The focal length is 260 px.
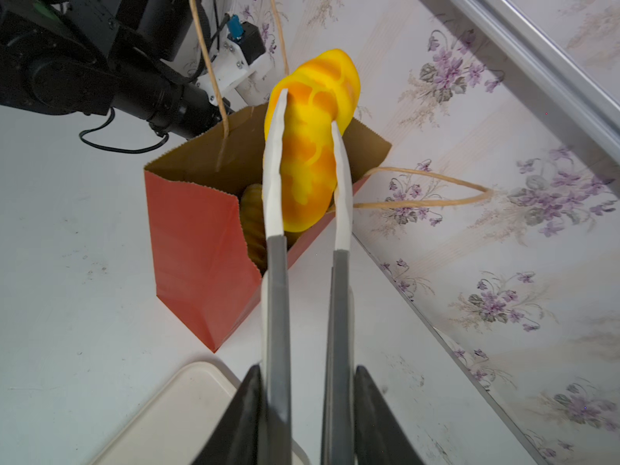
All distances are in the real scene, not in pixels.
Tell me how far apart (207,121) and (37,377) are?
320mm

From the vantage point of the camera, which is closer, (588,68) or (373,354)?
(588,68)

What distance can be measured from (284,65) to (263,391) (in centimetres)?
60.5

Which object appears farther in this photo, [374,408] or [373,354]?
[373,354]

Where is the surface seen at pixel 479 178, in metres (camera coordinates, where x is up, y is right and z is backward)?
(0.081, 0.275, -0.430)

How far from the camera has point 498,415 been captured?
54.0 cm

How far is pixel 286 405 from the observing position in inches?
2.99

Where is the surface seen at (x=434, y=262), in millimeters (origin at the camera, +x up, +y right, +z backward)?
(-56, 254, -538)

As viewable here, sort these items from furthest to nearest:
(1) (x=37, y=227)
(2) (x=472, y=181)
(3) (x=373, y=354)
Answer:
(3) (x=373, y=354) → (2) (x=472, y=181) → (1) (x=37, y=227)

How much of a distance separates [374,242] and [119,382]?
497 mm

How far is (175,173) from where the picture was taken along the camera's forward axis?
7.25 inches

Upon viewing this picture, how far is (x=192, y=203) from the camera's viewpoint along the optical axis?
0.562ft

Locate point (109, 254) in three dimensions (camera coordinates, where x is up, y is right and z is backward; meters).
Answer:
(-0.029, -0.280, -0.356)

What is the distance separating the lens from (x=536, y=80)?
30.6cm

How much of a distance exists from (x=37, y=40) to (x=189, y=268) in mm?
172

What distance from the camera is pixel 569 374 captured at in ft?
1.555

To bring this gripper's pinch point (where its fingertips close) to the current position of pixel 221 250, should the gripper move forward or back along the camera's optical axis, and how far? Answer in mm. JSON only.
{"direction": "forward", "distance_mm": 104}

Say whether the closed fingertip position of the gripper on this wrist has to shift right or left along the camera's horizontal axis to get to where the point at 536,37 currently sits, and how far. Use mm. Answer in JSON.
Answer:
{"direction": "right", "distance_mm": 253}

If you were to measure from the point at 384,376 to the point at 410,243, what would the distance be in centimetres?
24.5

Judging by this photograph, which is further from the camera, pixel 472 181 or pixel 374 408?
pixel 472 181

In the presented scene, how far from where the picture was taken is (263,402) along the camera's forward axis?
0.077m

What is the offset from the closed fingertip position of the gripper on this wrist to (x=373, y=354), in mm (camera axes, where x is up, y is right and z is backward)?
(-154, 117, -379)

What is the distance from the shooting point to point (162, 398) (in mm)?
314

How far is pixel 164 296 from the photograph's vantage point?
0.333 metres

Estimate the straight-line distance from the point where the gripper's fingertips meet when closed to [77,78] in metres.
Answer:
0.237

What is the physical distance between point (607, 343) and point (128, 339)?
0.698 metres

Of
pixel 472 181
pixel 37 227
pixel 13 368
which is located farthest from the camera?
pixel 472 181
